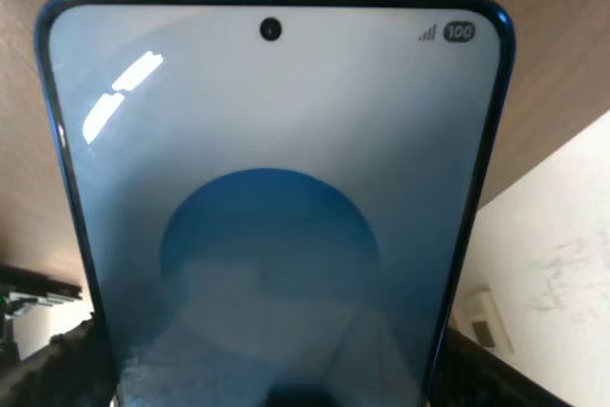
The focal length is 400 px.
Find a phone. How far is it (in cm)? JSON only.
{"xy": [273, 117], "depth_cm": 6.9}
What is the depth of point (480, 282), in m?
0.815
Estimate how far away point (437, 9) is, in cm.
6.2
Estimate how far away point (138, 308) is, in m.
0.087
